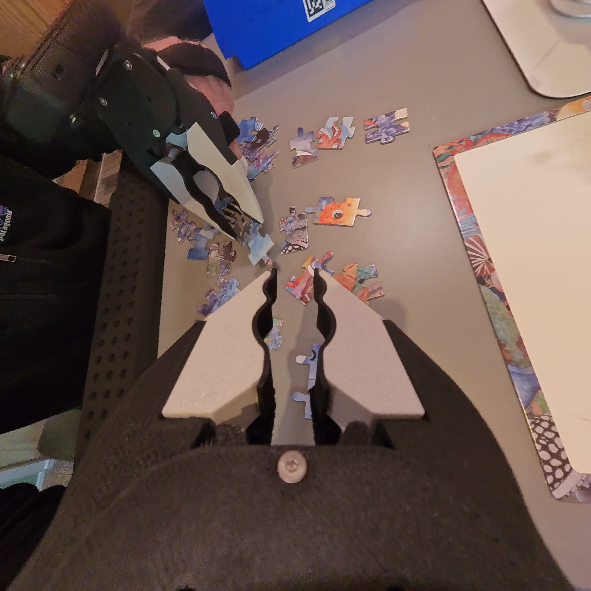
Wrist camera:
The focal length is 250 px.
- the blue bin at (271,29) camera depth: 36cm
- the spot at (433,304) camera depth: 22cm
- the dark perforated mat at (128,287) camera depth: 33cm
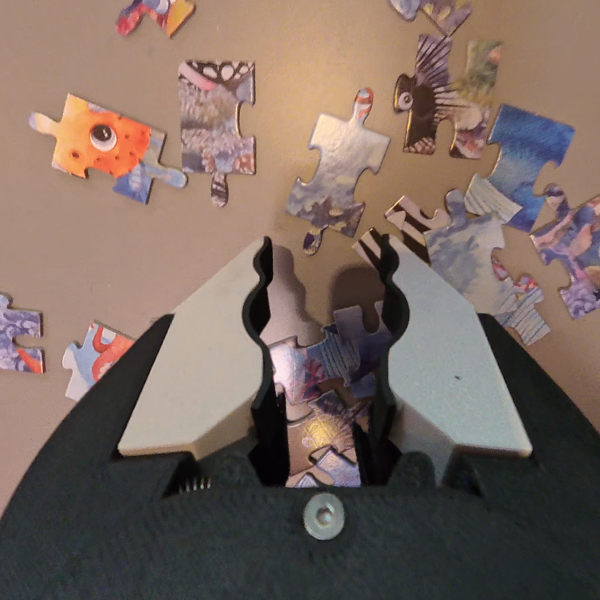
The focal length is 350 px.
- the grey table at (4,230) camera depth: 18cm
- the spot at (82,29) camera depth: 15cm
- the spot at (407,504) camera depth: 5cm
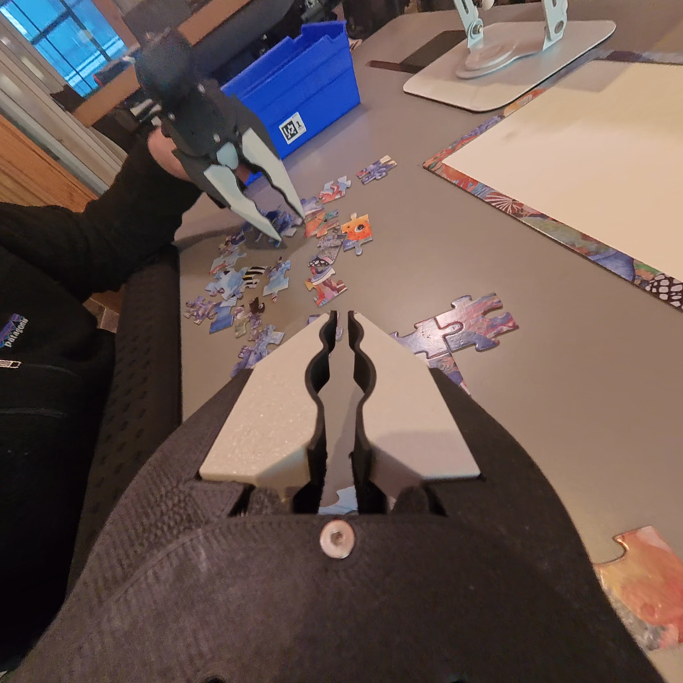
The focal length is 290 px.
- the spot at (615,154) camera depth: 23cm
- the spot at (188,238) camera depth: 52cm
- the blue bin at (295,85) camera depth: 45cm
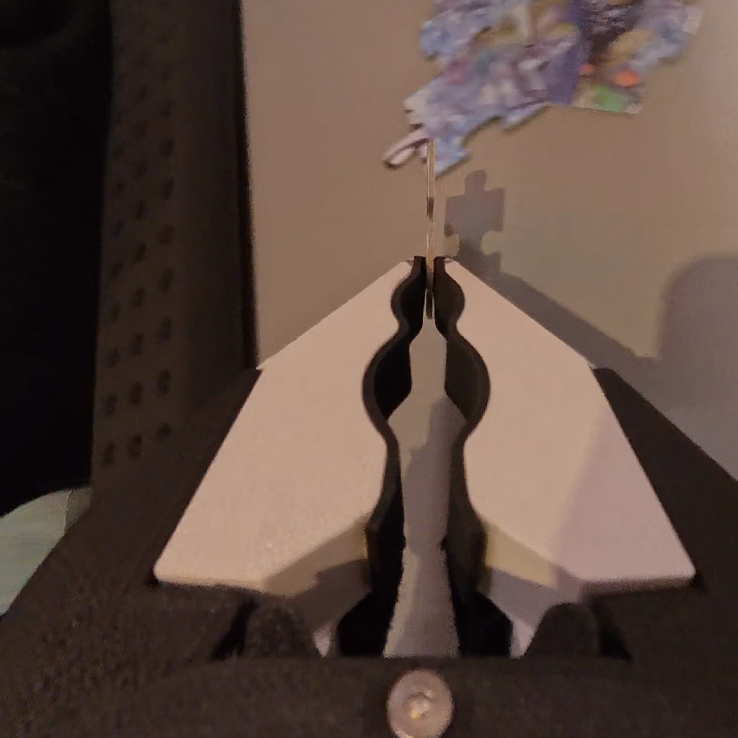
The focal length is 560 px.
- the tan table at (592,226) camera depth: 15cm
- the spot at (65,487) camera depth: 38cm
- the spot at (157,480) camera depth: 8cm
